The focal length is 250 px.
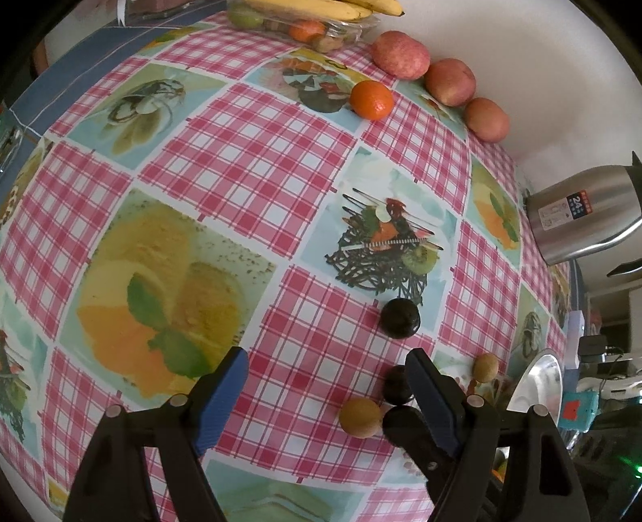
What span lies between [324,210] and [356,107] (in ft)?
0.357

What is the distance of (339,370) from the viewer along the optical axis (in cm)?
14.2

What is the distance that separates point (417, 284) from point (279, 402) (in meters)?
0.127

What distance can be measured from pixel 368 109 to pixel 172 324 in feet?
0.713

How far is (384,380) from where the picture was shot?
149mm

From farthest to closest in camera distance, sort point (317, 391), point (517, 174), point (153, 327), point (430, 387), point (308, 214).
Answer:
point (517, 174)
point (308, 214)
point (317, 391)
point (153, 327)
point (430, 387)

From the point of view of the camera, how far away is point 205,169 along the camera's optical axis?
0.146 meters

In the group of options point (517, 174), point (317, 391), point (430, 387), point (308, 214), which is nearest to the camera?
point (430, 387)

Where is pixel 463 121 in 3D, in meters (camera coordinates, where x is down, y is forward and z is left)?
(-0.218, 0.290, -0.213)

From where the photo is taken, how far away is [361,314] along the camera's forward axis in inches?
6.14

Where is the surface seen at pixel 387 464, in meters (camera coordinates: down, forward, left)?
(0.147, 0.132, -0.049)

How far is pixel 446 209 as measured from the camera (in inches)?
8.25

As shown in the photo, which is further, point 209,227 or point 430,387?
point 209,227

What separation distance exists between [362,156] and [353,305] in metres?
0.120

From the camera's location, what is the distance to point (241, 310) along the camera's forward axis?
0.436ft

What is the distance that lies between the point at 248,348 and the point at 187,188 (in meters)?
0.106

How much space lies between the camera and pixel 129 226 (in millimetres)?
121

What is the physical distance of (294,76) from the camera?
193mm

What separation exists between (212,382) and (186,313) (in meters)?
0.067

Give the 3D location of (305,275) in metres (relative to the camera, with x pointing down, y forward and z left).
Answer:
(0.009, 0.151, 0.009)

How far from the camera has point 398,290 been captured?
0.170 m

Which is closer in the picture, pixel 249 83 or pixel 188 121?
pixel 188 121

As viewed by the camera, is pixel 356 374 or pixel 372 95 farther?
pixel 372 95
